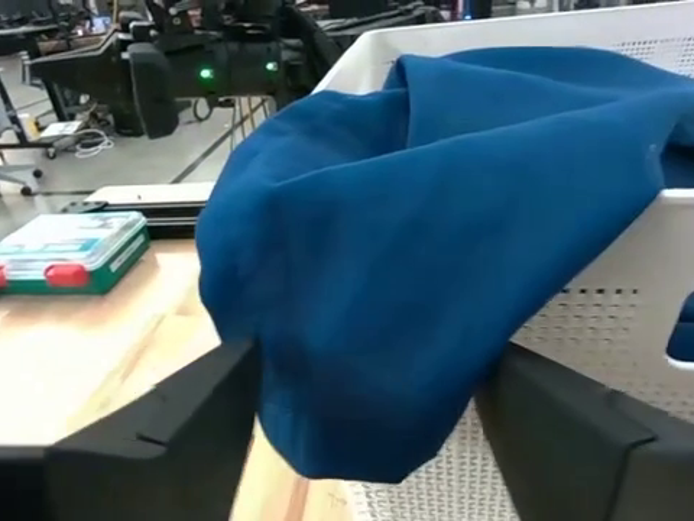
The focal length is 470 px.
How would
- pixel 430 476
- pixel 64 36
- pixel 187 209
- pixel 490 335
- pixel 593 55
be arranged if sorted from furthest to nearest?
1. pixel 64 36
2. pixel 187 209
3. pixel 593 55
4. pixel 430 476
5. pixel 490 335

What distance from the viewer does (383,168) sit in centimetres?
9.7

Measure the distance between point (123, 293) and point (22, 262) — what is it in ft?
0.35

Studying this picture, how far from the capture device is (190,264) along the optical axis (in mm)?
519

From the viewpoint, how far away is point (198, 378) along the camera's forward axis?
7.7 centimetres

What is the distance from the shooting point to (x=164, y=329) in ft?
1.39

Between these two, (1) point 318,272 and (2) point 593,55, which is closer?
(1) point 318,272

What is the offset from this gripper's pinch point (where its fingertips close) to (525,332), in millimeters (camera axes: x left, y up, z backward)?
(-43, 1, -17)

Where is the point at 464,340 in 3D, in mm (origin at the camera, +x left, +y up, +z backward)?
(-23, -16, -95)

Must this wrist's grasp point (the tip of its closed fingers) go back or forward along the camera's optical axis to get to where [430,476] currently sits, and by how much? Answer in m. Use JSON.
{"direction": "forward", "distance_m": 0.062}

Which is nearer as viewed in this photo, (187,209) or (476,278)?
(476,278)

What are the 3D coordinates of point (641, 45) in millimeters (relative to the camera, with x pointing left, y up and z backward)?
(-233, 171, -382)

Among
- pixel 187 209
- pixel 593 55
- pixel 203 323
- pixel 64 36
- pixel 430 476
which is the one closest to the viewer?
pixel 430 476

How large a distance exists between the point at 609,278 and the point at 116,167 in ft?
13.23

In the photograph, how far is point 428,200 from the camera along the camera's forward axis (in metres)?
0.10

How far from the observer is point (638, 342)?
12.5cm

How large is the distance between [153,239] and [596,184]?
22.12 inches

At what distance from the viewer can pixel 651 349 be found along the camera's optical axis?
0.13 meters

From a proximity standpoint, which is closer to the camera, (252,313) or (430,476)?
(252,313)

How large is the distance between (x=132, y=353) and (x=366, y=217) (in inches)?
14.46

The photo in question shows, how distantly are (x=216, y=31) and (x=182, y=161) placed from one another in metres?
3.44

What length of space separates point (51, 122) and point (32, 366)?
4623mm

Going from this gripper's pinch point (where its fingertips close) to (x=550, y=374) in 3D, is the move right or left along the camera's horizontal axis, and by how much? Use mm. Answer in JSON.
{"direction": "right", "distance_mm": 30}

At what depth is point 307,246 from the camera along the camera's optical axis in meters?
0.10

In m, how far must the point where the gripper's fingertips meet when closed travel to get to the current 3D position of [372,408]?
0.02

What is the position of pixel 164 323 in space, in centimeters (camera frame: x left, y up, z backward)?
(17.3, -5.9, -43.1)

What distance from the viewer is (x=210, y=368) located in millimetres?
82
